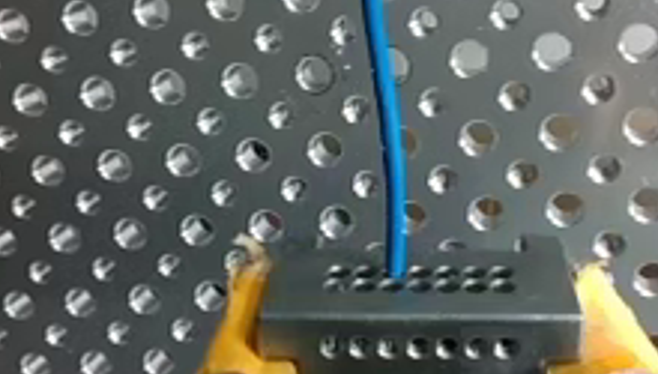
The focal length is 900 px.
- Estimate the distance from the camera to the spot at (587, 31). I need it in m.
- 0.21 meters
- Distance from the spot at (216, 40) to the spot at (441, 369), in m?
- 0.14 meters
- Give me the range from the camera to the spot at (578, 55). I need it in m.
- 0.21 meters
